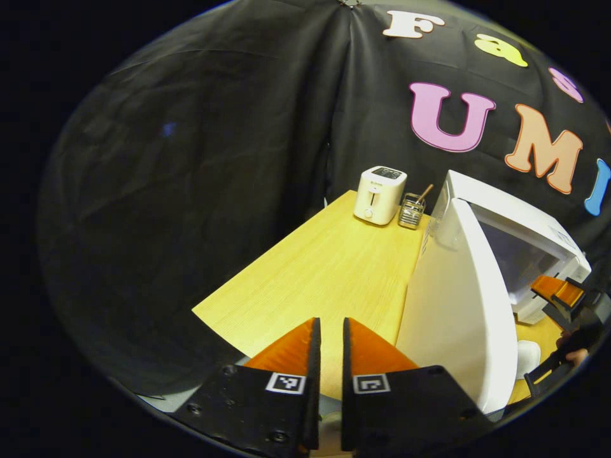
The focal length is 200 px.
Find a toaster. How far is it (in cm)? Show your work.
Pixel: (379, 195)
Endpoints: (357, 190), (399, 201)
Span in pixels = √((399 − 357)² + (201 − 190)²) = 43 px
Real span ≈ 13.0 cm
Depth = focal length × real span ÷ span in pixels = 200 × 13.0 ÷ 43 = 60.5 cm
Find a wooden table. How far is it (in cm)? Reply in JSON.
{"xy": [316, 274], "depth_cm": 39.8}
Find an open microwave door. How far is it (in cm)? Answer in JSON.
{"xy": [460, 318], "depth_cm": 13.0}
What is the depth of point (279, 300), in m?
0.33
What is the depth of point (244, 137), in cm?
43.2
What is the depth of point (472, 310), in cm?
11.7
